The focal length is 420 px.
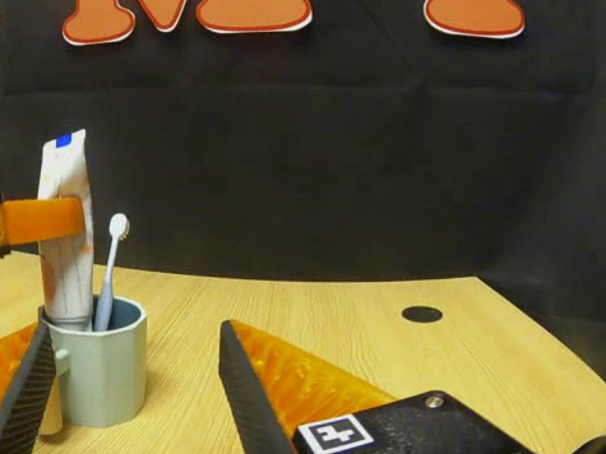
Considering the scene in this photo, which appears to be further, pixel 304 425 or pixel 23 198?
pixel 23 198

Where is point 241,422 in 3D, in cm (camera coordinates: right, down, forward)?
(-1.2, 7.2, 11.8)

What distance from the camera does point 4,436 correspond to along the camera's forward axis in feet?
0.226

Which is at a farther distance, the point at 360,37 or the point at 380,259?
the point at 380,259

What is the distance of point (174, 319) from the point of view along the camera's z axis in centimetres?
44.4

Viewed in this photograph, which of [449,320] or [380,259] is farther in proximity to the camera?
[380,259]

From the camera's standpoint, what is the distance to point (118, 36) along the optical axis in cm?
42.9

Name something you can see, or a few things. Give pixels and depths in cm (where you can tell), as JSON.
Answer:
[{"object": "wooden desktop", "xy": [394, 360], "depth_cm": 38.9}, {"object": "white toothbrush", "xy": [109, 272]}, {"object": "pale cup", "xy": [102, 373], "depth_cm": 22.5}]

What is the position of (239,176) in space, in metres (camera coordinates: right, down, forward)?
(-0.084, -0.075, 0.527)

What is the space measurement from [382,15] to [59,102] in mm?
464

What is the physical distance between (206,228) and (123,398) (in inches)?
13.60

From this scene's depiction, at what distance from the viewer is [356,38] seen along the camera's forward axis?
449 millimetres

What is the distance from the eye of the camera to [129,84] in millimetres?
464

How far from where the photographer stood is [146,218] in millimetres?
553

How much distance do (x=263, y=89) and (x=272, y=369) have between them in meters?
0.424

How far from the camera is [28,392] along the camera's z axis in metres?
0.096

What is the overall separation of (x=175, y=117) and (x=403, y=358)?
16.80 inches

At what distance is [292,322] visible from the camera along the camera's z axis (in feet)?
1.541
